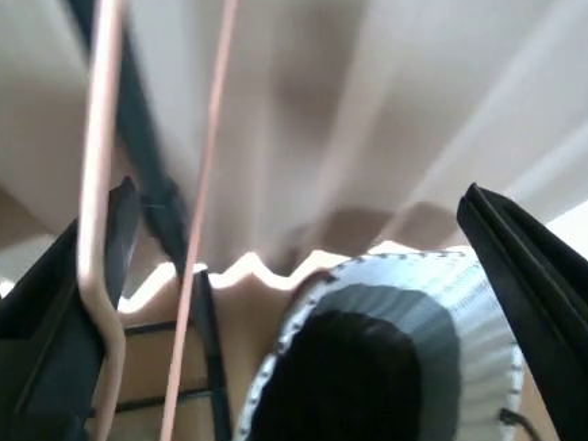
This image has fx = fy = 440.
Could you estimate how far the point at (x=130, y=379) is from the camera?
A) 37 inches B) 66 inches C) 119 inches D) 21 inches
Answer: A) 37 inches
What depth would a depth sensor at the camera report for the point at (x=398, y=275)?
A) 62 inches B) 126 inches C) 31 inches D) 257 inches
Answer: C) 31 inches
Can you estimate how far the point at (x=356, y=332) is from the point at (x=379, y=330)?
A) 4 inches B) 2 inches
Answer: B) 2 inches
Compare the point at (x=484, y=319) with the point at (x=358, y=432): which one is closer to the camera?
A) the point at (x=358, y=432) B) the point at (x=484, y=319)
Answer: B) the point at (x=484, y=319)
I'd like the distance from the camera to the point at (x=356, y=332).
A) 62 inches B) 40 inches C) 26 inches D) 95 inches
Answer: B) 40 inches
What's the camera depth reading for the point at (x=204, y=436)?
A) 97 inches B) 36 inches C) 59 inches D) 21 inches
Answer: B) 36 inches
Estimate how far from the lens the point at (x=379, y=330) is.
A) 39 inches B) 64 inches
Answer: A) 39 inches
